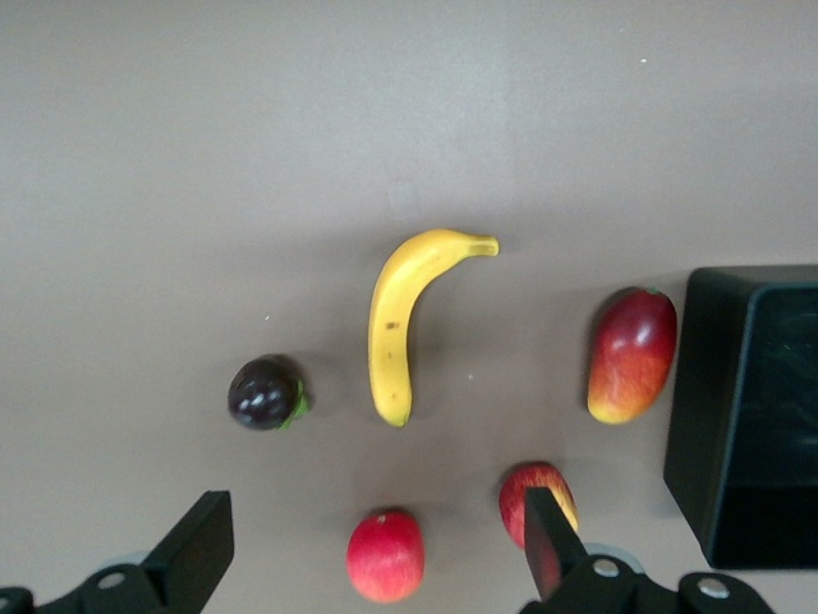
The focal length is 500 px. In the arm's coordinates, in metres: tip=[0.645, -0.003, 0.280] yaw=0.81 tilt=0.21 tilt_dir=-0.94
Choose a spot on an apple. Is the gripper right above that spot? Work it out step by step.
Apple: at (385, 550)
Spot straight below the gripper: (411, 299)
Gap right in the picture ≈ -0.029 m
Gap up in the picture ≈ -0.232 m
Picture right, in the arm's axes = (cos(yaw), sin(yaw)) = (cos(0.81), sin(0.81)) = (0.689, 0.724)
Picture up, in the arm's axes = (-sin(yaw), cos(yaw)) = (-0.724, 0.689)
Move = gap right × picture right + gap up × picture up = -0.029 × (0.689, 0.724) + (-0.232) × (-0.724, 0.689) = (0.148, -0.181) m
Goal = tip + move = (0.645, -0.003) + (0.148, -0.181) = (0.793, -0.184) m
Length of the move = √(0.148² + (-0.181)²) = 0.234 m
Lined up (within 0.02 m)? 0.234 ≥ 0.02, so no
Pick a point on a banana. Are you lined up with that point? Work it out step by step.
Banana: at (436, 250)
Spot straight below the gripper: (411, 299)
Gap right in the picture ≈ 0.021 m
Gap up in the picture ≈ 0.039 m
Picture right, in the arm's axes = (cos(yaw), sin(yaw)) = (cos(0.81), sin(0.81)) = (0.689, 0.724)
Picture up, in the arm's axes = (-sin(yaw), cos(yaw)) = (-0.724, 0.689)
Move = gap right × picture right + gap up × picture up = 0.021 × (0.689, 0.724) + 0.039 × (-0.724, 0.689) = (-0.014, 0.042) m
Goal = tip + move = (0.645, -0.003) + (-0.014, 0.042) = (0.631, 0.039) m
Length of the move = √((-0.014)² + 0.042²) = 0.044 m
Lined up (within 0.02 m)? 0.044 ≥ 0.02, so no
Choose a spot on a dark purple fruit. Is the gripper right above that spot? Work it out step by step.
Dark purple fruit: at (265, 397)
Spot straight below the gripper: (411, 299)
Gap right in the picture ≈ -0.124 m
Gap up in the picture ≈ -0.078 m
Picture right, in the arm's axes = (cos(yaw), sin(yaw)) = (cos(0.81), sin(0.81)) = (0.689, 0.724)
Picture up, in the arm's axes = (-sin(yaw), cos(yaw)) = (-0.724, 0.689)
Move = gap right × picture right + gap up × picture up = -0.124 × (0.689, 0.724) + (-0.078) × (-0.724, 0.689) = (-0.029, -0.144) m
Goal = tip + move = (0.645, -0.003) + (-0.029, -0.144) = (0.616, -0.147) m
Length of the move = √((-0.029)² + (-0.144)²) = 0.147 m
Lined up (within 0.02 m)? 0.147 ≥ 0.02, so no
